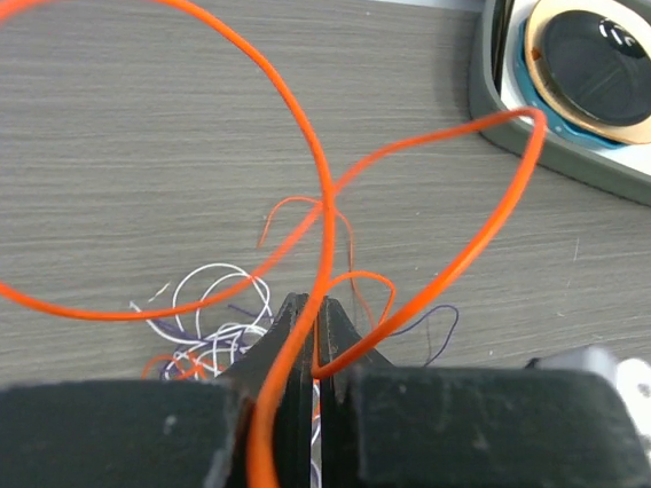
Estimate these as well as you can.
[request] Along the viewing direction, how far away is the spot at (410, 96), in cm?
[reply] The camera is 49.6 centimetres from the spot at (410, 96).
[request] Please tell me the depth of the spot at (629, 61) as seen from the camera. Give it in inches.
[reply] Estimated at 19.7 inches.
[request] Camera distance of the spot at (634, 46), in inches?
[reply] Estimated at 20.0 inches.
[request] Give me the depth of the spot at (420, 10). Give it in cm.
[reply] I'd say 53.8 centimetres.
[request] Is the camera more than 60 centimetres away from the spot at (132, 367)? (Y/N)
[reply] N
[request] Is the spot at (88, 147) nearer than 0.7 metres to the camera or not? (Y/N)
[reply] Y
